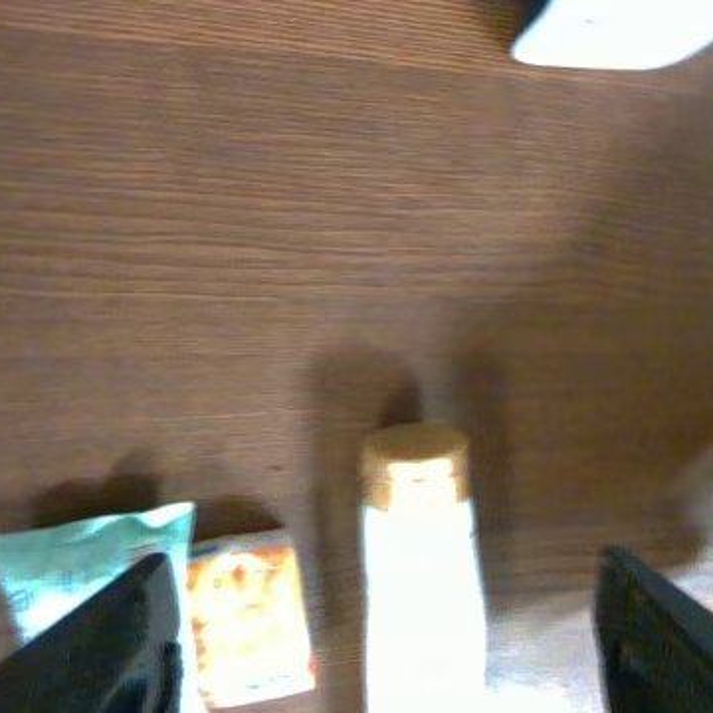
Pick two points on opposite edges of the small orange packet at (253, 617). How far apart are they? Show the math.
True span ≈ 4.9 cm
Endpoints: (193, 627), (304, 610)
Span in the image = √((304 − 193)² + (627 − 610)²) = 112 px
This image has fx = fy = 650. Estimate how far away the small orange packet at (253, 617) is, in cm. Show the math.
Distance = focal length × true span ÷ span in the image = 650 × 4.9 ÷ 112 = 28.4 cm
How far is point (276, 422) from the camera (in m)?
0.301
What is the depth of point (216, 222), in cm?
28.0
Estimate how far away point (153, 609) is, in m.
0.087
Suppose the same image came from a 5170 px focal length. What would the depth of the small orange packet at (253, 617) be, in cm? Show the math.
Distance = focal length × true span ÷ span in the image = 5170 × 4.9 ÷ 112 = 226.2 cm
